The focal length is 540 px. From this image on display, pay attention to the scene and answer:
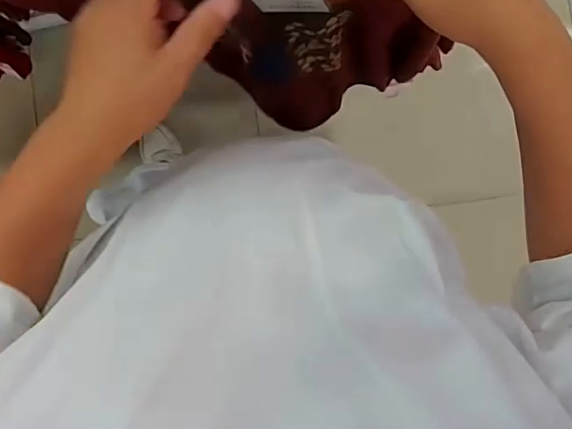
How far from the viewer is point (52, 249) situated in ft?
1.076

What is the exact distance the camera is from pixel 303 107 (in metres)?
0.731

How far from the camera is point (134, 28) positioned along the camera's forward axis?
0.284 meters

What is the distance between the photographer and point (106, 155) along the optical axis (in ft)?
1.029
